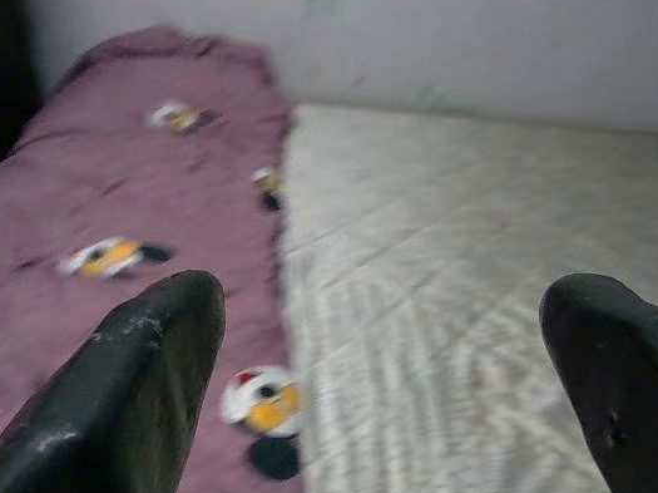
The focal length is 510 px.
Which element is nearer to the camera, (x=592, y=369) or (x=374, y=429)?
(x=592, y=369)

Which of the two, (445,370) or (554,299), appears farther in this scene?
(445,370)

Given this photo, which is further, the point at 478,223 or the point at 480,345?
the point at 478,223

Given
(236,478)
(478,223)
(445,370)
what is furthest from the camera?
(478,223)

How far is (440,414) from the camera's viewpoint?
1.758ft

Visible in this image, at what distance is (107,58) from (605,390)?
127.5 centimetres

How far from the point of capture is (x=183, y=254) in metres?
0.701

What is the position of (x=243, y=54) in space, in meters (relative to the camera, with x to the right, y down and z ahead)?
(-0.195, -0.442, 1.206)

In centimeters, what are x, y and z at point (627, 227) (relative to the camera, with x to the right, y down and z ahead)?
(56.0, -3.6, 92.8)

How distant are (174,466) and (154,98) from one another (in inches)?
42.86

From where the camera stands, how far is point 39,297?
606 millimetres

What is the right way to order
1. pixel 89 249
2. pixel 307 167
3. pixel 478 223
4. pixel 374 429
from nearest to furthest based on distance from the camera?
pixel 374 429, pixel 89 249, pixel 478 223, pixel 307 167

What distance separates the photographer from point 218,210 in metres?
0.798

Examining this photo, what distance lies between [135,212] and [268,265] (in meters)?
0.237

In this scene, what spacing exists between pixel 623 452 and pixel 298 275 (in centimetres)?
65.4

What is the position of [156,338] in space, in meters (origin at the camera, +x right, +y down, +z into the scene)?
(-0.024, 0.013, 0.071)

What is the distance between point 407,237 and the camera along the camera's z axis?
2.714 ft

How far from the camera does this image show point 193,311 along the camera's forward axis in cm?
8.7

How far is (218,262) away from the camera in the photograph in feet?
2.246

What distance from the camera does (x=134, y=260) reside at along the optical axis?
2.233ft

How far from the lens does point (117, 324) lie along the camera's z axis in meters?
0.073

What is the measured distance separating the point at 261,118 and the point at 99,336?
1049 mm
